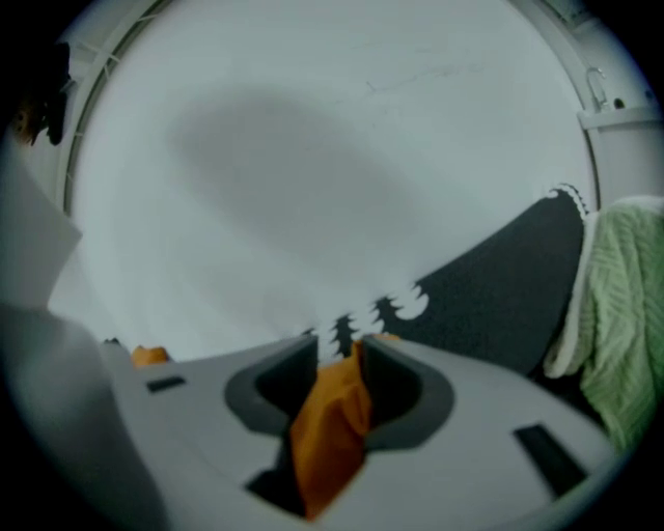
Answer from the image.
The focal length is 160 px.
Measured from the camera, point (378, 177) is 199 mm away.
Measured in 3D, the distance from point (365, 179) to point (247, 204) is 184 mm.
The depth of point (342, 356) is 194 mm.
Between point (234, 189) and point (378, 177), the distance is 223 mm.
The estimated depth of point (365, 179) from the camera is 201 mm.
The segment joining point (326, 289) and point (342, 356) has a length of 101 mm.
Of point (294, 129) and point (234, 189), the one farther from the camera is point (234, 189).
